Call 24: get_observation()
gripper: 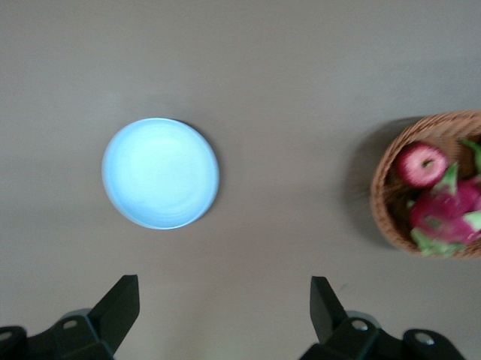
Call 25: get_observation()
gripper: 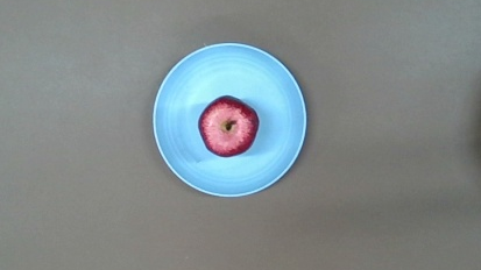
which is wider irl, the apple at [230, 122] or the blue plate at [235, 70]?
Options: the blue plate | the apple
the blue plate
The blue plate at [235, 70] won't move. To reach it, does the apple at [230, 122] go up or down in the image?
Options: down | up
up
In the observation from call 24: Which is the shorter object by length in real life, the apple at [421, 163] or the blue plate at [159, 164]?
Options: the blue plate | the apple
the apple
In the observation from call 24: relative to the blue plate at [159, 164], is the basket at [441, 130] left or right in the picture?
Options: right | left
right
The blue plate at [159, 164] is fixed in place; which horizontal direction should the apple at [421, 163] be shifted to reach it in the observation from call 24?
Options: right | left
left
